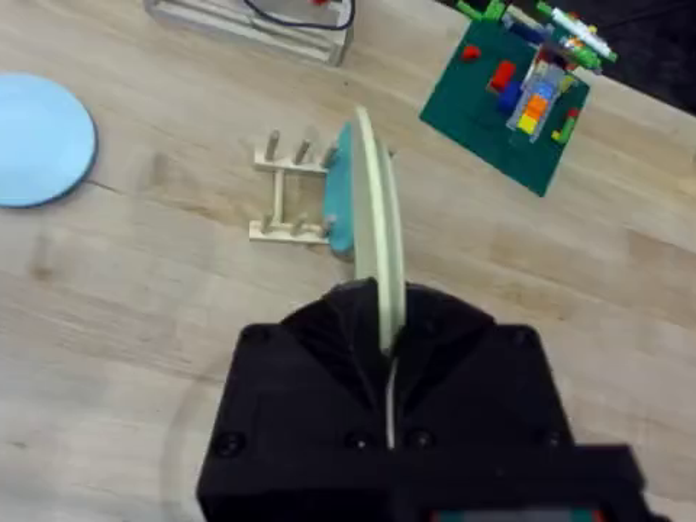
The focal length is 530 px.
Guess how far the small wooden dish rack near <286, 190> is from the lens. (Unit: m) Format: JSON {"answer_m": 0.499}
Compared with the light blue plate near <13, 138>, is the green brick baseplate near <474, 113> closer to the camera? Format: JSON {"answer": false}
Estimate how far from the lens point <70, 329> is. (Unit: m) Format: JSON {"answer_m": 0.439}
